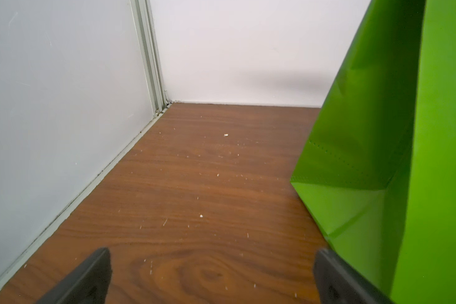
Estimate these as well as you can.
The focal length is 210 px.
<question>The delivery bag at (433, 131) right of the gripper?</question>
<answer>yes</answer>
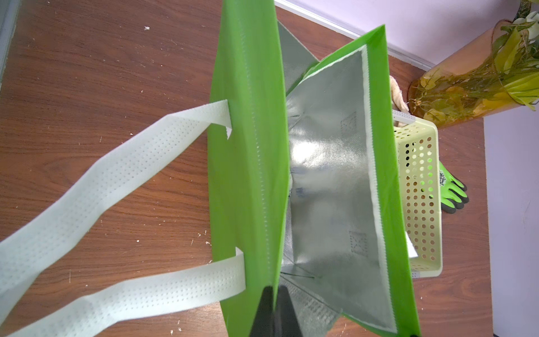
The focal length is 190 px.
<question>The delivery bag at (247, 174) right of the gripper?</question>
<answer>no</answer>
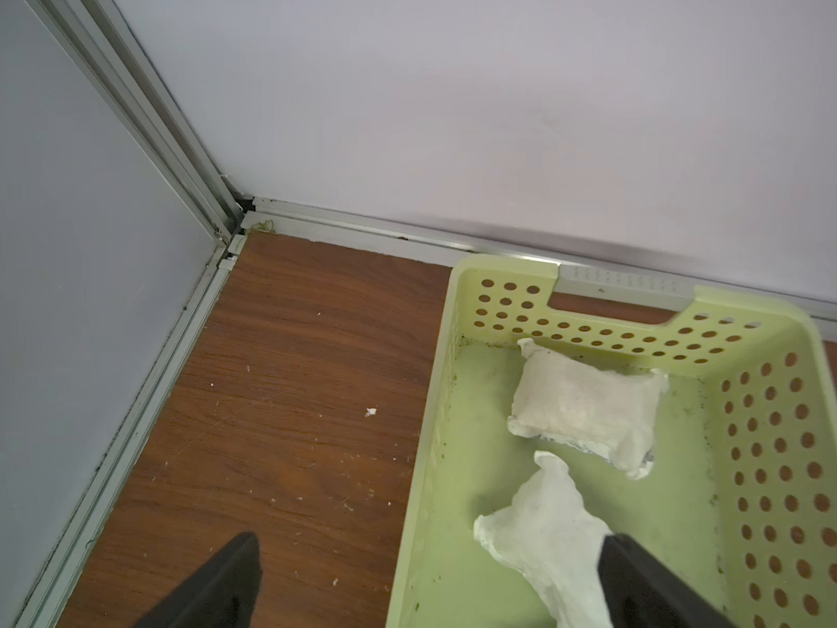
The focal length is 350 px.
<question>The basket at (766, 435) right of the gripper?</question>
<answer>yes</answer>
